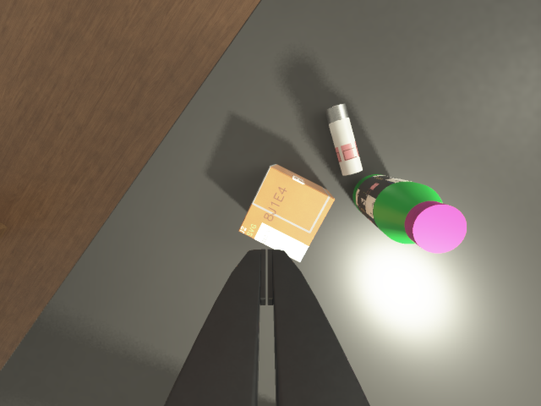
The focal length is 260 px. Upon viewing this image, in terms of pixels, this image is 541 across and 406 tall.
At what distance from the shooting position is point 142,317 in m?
0.351

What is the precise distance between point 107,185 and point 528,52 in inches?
60.37

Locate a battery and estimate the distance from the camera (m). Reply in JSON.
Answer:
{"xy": [343, 139], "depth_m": 0.266}

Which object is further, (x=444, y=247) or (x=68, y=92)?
(x=68, y=92)

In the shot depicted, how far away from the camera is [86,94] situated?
1.275 m

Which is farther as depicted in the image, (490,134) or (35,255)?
(35,255)

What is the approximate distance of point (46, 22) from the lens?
123.6 cm

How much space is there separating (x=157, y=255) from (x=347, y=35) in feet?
1.078

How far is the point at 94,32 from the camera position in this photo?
1.221 meters

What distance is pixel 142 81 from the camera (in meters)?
1.236

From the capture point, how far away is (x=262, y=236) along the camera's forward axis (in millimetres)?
244

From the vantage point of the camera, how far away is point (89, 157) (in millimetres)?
1330

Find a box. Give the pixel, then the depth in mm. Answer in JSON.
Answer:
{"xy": [286, 211], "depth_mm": 237}

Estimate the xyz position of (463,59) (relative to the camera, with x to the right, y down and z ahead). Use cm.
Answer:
(19.0, -14.1, 26.0)

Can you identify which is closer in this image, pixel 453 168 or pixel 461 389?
pixel 453 168

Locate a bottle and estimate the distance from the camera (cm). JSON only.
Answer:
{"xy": [410, 213], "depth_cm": 16.7}

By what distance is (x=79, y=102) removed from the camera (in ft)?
4.220

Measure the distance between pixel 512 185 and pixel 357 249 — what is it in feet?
0.557

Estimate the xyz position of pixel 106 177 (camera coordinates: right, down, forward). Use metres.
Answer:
(-0.832, -0.130, 1.338)

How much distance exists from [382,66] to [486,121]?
0.390ft
